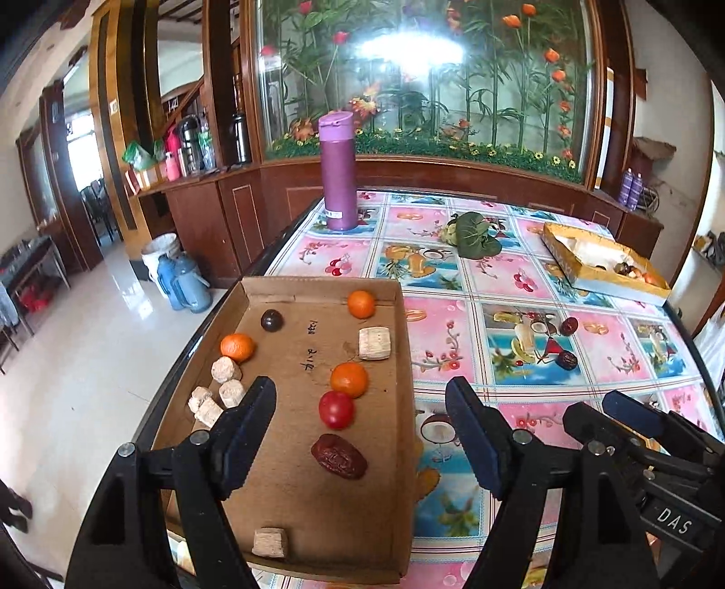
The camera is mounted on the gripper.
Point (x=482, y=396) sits 24.1 centimetres from the camera.
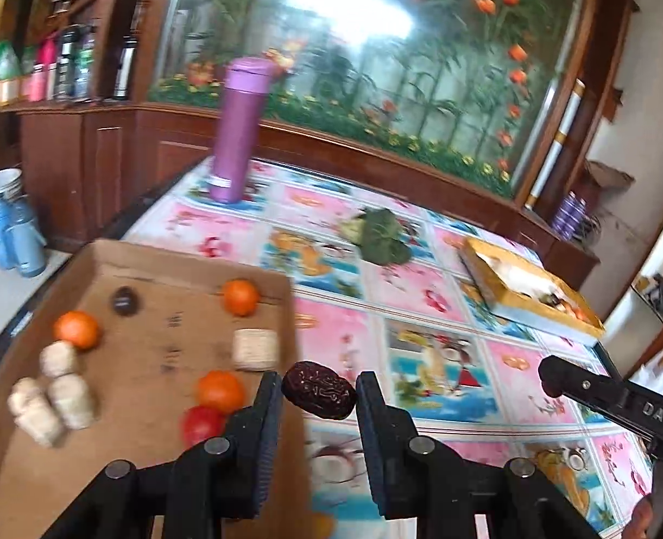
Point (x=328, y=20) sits 105.7 centimetres from the camera.
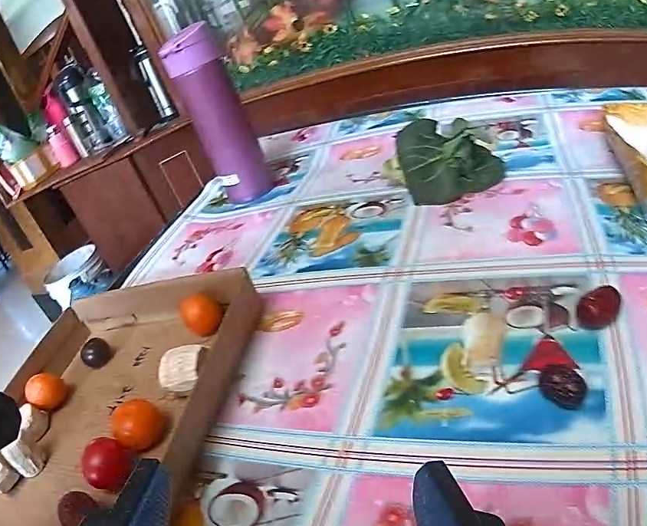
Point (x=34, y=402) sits 31.0 centimetres from the camera.
